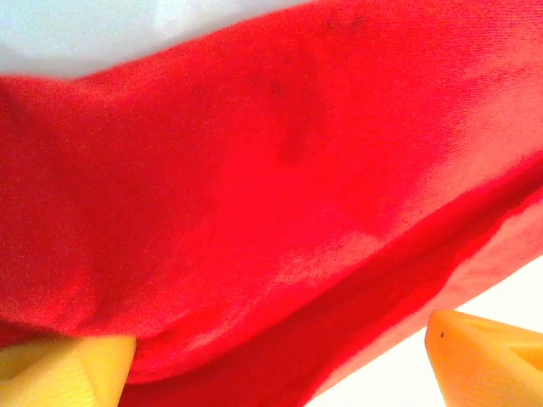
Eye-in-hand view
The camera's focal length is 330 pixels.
> Depth reading at the point at <159, 393>? I need it in centimeters.
about 10.8 cm
> Need the closer of the point at <209, 80> and the point at <396, 291> to the camera.
the point at <209, 80>
> What distance is the point at <306, 188> from the camera at? I need it in centimeters.
about 10.1 cm
> Quick one: depth of the point at <381, 392>? I need it in centimeters.
about 18.5 cm
> Could you check if the point at <232, 20> is closer to the camera than 20 cm? (Y/N)
Y
> From the camera, how far is the point at <157, 28>? I need it in centimeters.
about 7.1 cm
